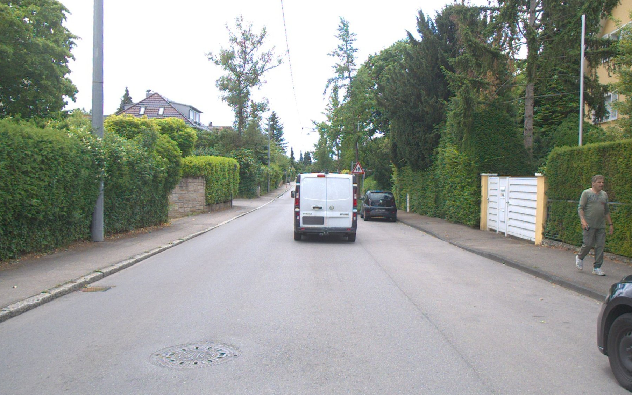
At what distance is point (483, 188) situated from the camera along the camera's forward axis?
20.9 meters

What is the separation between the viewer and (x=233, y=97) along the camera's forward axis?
178 feet

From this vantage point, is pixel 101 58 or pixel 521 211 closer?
pixel 101 58

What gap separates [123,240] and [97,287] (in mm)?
6181

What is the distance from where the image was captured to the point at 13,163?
9976 millimetres

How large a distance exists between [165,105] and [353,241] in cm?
5357

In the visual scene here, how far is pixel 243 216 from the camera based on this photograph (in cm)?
2992

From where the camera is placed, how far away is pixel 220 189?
33.6 metres

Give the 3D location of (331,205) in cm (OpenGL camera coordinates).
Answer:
(43, -20, -1569)

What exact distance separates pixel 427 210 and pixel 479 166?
395 inches

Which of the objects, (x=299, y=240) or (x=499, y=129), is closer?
(x=299, y=240)

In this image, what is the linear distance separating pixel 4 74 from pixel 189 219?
975 cm

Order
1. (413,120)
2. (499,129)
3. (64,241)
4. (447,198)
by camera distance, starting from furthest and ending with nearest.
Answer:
1. (413,120)
2. (447,198)
3. (499,129)
4. (64,241)

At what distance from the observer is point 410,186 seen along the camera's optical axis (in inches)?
1376

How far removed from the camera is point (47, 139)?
11220 millimetres

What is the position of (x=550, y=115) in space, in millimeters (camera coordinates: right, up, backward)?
(16421, 5482, -39178)

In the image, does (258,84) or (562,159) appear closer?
(562,159)

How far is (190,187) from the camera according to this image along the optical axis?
29640 millimetres

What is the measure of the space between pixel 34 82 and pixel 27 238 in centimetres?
1015

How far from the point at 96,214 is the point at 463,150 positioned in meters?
14.1

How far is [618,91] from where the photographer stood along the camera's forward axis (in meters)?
15.9

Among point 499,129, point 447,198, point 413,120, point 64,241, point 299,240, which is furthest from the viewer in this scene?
point 413,120

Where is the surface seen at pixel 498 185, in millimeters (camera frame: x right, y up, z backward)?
(6408, 406, -19753)
